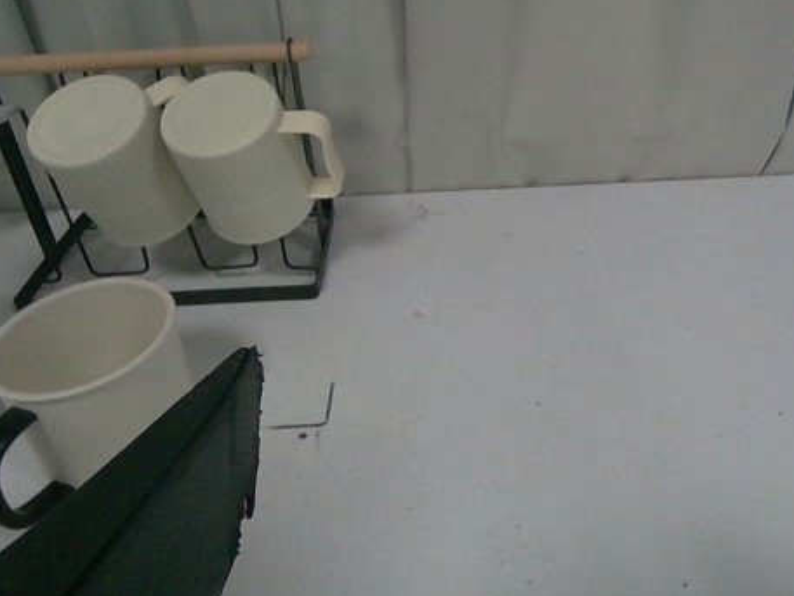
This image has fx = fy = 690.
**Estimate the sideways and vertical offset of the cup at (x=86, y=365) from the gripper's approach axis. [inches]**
Left by 9.1 inches, down by 8.8 inches.

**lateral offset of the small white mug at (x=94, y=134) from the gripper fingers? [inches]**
Left by 9.0 inches.

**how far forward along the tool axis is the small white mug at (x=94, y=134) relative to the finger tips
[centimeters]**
30.1 centimeters.

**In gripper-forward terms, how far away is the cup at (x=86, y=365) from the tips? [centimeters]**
22.7 centimeters.

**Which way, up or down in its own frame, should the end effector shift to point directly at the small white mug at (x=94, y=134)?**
Down.

